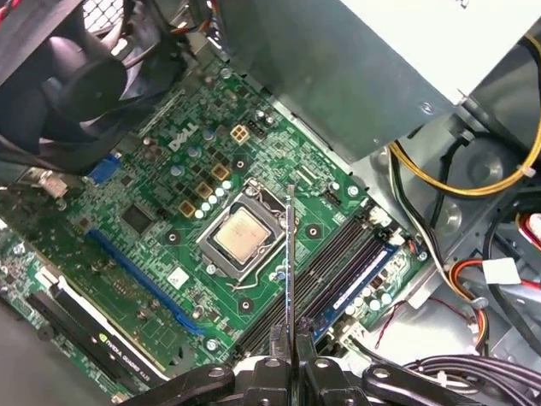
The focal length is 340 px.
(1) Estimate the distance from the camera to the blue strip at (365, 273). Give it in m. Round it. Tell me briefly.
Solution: About 0.24 m.
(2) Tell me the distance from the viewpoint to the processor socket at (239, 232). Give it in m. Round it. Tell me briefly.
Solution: About 0.25 m from the camera.
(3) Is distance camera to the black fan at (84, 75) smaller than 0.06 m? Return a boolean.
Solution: False
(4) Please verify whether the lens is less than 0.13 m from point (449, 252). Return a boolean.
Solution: False
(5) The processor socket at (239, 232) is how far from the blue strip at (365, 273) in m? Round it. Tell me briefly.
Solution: 0.09 m
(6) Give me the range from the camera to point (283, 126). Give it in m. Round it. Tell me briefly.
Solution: Around 0.26 m.
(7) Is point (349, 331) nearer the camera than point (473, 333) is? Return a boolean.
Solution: True
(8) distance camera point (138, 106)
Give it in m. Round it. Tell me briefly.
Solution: About 0.20 m.
